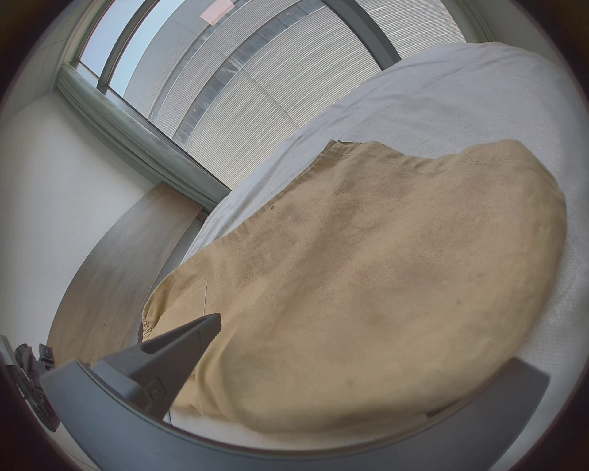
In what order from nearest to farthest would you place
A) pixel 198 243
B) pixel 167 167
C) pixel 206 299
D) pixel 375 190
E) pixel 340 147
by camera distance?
pixel 375 190 → pixel 206 299 → pixel 340 147 → pixel 198 243 → pixel 167 167

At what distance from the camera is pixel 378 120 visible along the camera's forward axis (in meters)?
0.194

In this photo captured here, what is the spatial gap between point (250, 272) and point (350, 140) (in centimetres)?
23.1

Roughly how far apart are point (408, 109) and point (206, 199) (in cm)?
123.4

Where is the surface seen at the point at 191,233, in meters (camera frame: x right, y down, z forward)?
(-0.732, -0.014, 1.020)

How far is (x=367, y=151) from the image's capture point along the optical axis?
0.448 ft

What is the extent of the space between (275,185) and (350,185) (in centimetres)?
24.1

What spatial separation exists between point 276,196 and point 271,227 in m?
0.063

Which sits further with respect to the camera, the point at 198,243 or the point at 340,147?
the point at 198,243

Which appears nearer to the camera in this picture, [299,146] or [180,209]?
[299,146]

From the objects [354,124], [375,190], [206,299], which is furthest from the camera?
[354,124]

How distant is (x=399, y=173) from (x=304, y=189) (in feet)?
0.362

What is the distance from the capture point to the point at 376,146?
5.31 inches

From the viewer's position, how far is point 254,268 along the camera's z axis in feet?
0.511

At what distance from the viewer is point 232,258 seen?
0.190 m

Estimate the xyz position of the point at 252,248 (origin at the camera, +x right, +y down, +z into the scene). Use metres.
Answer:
(-0.048, 0.015, 0.182)

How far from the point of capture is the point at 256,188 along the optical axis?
0.424 m

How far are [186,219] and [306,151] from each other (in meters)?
1.009

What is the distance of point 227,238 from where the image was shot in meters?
0.225

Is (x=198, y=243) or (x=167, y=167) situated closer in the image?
(x=198, y=243)

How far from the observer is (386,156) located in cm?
12.0

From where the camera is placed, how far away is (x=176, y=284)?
217mm

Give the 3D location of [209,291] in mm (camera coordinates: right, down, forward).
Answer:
(-98, 65, 168)
